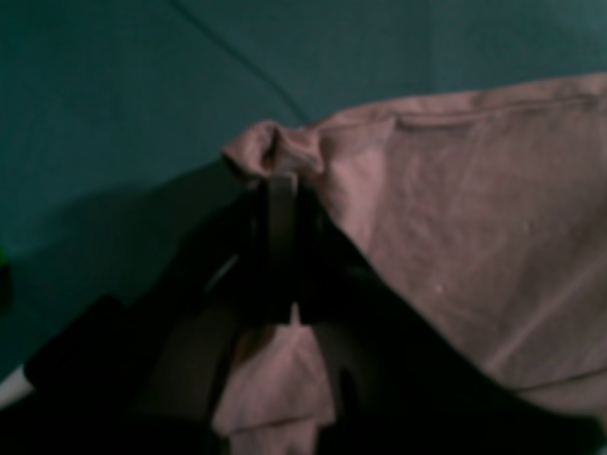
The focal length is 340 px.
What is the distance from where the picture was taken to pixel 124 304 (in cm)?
14.3

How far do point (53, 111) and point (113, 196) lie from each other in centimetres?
4.2

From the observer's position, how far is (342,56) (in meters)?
0.150

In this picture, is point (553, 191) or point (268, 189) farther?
point (553, 191)

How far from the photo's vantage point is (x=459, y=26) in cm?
15.7

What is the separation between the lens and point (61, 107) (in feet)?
0.437

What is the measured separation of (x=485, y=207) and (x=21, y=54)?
0.688 feet

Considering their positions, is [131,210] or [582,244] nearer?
[131,210]

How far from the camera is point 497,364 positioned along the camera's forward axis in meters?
0.173

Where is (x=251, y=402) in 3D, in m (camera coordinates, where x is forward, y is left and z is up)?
(0.150, 0.023, -0.078)

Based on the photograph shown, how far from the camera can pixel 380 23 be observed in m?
0.152

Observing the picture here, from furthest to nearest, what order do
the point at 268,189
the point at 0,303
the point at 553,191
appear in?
the point at 553,191, the point at 0,303, the point at 268,189

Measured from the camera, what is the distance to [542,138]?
16.7 cm

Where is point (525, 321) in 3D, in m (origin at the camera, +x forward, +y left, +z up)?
(0.174, -0.107, -0.046)

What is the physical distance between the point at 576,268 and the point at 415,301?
3.25 inches

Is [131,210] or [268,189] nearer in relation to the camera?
[268,189]

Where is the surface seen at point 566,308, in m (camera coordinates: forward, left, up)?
(0.177, -0.128, -0.040)

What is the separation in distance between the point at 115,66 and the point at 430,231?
15.4 centimetres

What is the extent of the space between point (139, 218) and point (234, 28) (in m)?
0.089

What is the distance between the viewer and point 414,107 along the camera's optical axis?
154mm

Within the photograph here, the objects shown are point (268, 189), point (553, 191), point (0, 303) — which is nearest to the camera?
point (268, 189)

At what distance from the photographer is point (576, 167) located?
0.171 metres

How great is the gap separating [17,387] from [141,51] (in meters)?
0.144
